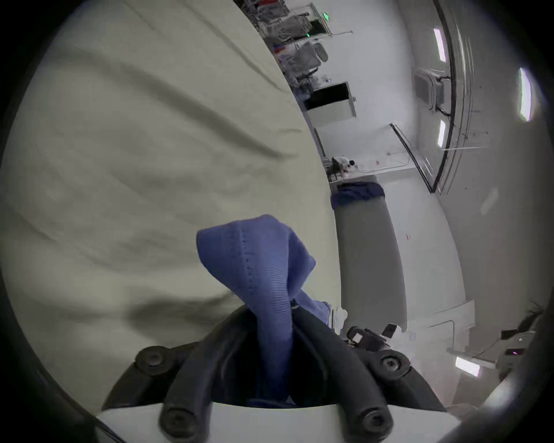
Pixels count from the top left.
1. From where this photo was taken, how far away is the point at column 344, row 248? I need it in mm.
Estimated at 1285 millimeters.
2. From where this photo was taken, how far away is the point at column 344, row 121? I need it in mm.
Estimated at 6115 millimeters.
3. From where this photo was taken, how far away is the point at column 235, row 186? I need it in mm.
Estimated at 222 millimeters.
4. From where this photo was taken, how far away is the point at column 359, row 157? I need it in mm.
Estimated at 7603 millimeters.
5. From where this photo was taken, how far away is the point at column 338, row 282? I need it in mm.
Estimated at 1016 millimeters.
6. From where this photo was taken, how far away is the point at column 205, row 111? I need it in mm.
Estimated at 174 millimeters.
